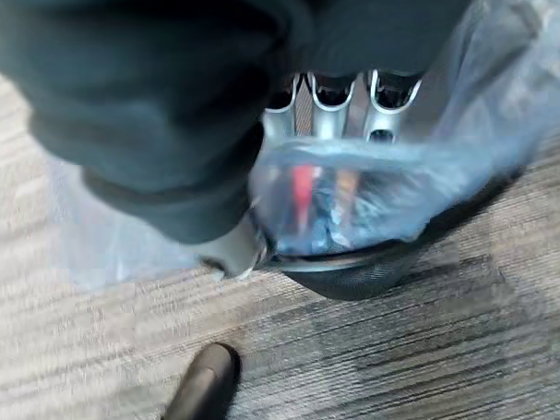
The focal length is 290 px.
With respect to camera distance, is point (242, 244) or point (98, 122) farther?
point (242, 244)

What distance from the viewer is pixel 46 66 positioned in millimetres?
42

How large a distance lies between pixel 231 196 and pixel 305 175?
94 mm

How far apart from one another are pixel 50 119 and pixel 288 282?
355 mm

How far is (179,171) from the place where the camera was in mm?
62

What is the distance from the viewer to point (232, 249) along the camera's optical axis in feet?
0.361

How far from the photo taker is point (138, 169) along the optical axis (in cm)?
6.1

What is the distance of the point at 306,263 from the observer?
7.10 inches

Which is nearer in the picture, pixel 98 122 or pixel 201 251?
pixel 98 122

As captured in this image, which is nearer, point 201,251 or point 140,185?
point 140,185

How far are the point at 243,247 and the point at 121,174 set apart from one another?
2.31 inches

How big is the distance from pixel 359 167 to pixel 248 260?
0.065 meters

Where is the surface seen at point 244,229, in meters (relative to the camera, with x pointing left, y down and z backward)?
(0.013, 0.007, -0.110)

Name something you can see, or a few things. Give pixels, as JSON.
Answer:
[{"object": "small dark bin", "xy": [356, 274]}]

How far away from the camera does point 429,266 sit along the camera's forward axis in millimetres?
365

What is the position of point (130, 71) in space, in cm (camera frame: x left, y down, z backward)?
(2.2, -2.0, -4.3)

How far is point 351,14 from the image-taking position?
51mm

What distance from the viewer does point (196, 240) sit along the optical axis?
0.094 metres
